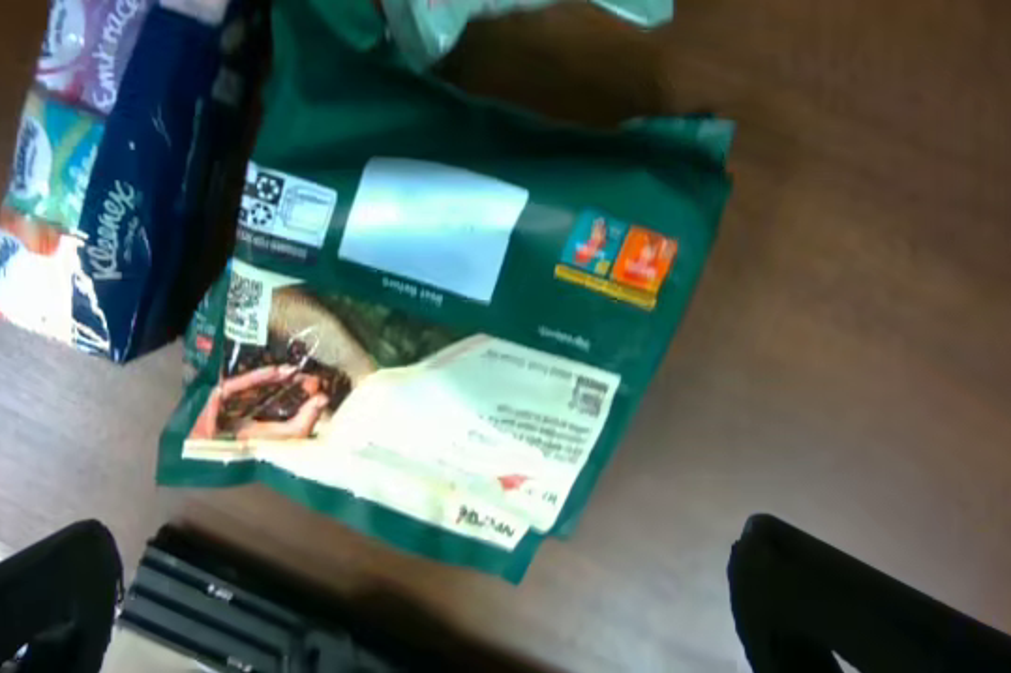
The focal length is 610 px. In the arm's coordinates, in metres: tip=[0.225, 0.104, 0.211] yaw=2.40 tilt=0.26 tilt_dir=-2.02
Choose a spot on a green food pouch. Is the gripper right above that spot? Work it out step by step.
Green food pouch: at (443, 310)
Going straight down, the gripper lands at: (466, 350)
Gap right in the picture ≈ -0.008 m
Gap up in the picture ≈ 0.017 m
Picture right, in the arm's axes = (cos(yaw), sin(yaw)) = (cos(2.40), sin(2.40)) = (-0.737, 0.675)
Picture up, in the arm's axes = (-sin(yaw), cos(yaw)) = (-0.675, -0.737)
Move = gap right · picture right + gap up · picture up = -0.008 · (-0.737, 0.675) + 0.017 · (-0.675, -0.737) = (-0.006, -0.018) m
New position = tip + move = (0.225, 0.104) + (-0.006, -0.018) = (0.219, 0.086) m
Length of the move = √((-0.006)² + (-0.018)²) = 0.019 m
Lined up (within 0.02 m)? 0.019 < 0.02, so yes
